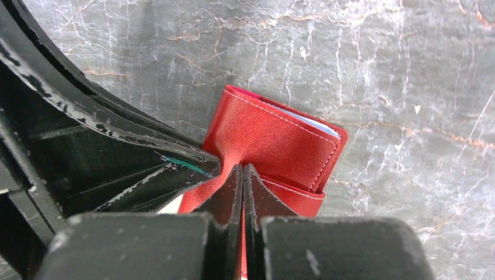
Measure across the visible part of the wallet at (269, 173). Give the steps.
Actual size: about 7.9 cm
Endpoints: (202, 147), (324, 195)
Apparent size = sqrt((324 - 202)^2 + (195 - 147)^2) = 131 px
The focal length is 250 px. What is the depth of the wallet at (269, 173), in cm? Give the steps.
Distance = focal length * actual size / apparent size = 250 * 7.9 / 131 = 15.1 cm
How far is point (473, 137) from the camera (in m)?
0.14
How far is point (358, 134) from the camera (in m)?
0.15
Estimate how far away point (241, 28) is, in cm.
14.9
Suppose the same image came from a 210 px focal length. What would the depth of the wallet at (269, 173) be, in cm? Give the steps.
Distance = focal length * actual size / apparent size = 210 * 7.9 / 131 = 12.7 cm
